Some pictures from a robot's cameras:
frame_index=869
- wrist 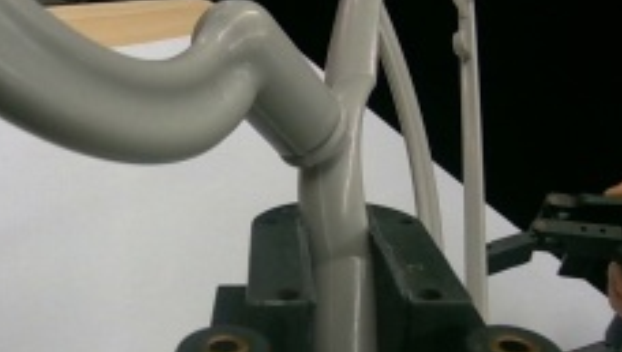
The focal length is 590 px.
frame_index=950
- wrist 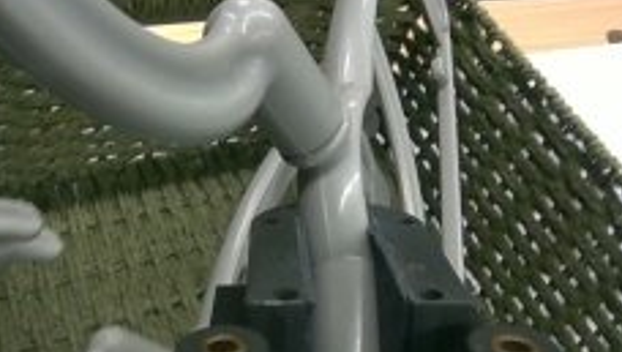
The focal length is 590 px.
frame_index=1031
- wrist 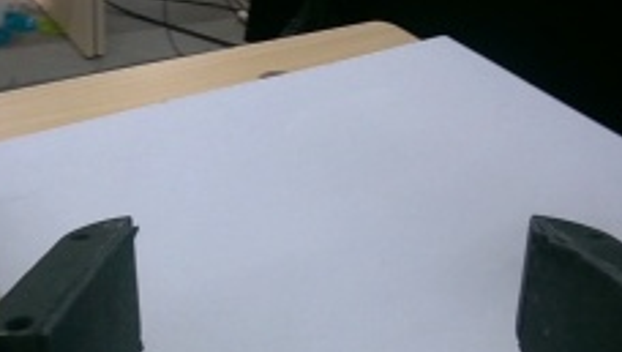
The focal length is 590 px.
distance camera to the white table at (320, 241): 41.2 cm
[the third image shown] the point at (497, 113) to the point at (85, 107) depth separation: 11.2 cm
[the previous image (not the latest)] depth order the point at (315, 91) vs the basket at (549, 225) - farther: The basket at (549, 225)
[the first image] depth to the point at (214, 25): 7.7 cm
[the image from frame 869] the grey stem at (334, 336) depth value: 8.4 cm
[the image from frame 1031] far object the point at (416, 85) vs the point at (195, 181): The point at (416, 85)
